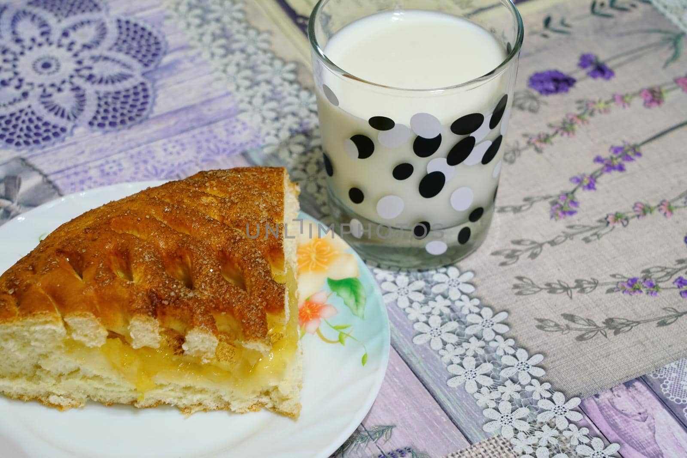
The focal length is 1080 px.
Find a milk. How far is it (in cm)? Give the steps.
Position in the image: (414, 121)
Edge pixels: (402, 10), (429, 251)
Apparent size = √((429 - 402)² + (251 - 10)²) = 243 px
True size ≈ 8.5 cm
Distance = focal length · true size / apparent size = 1080 · 8.5 / 243 = 37.8 cm
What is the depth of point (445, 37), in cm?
38.9
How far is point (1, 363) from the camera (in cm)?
35.5
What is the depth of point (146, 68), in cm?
50.0
